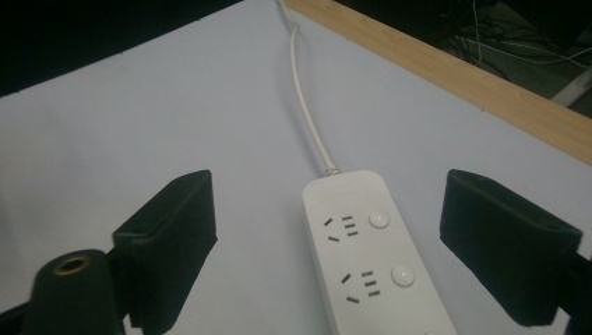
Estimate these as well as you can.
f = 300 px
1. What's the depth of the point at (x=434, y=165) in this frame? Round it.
It's roughly 29cm from the lens.
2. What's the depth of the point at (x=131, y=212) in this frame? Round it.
It's roughly 26cm from the lens.
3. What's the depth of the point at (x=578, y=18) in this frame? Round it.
It's roughly 132cm from the lens.
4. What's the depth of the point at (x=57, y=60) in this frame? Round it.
It's roughly 40cm from the lens.
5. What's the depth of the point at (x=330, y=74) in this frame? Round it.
It's roughly 37cm from the lens.
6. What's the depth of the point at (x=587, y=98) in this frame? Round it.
It's roughly 149cm from the lens.
